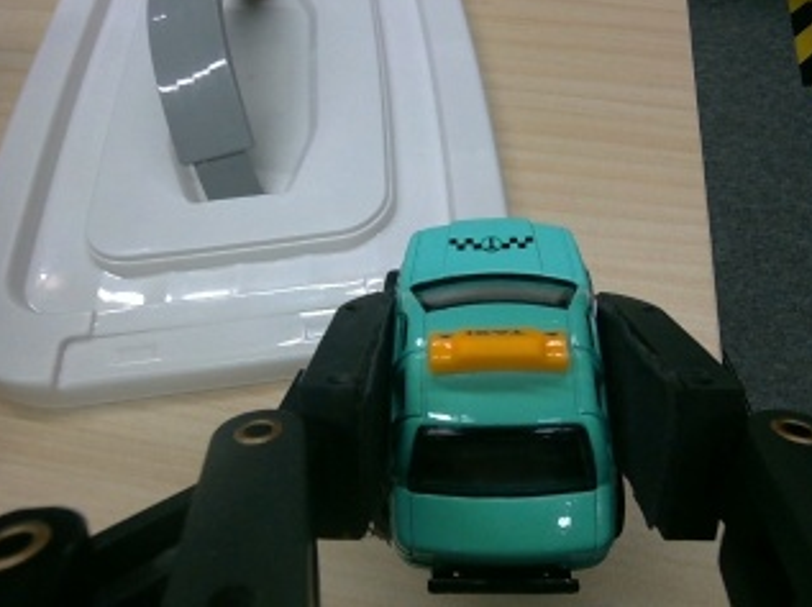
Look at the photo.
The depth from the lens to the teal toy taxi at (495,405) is 8.2 cm.
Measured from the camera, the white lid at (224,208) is 17.6 cm away.
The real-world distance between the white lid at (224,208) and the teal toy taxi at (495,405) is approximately 12.9 cm.
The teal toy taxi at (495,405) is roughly 3.3 cm across.
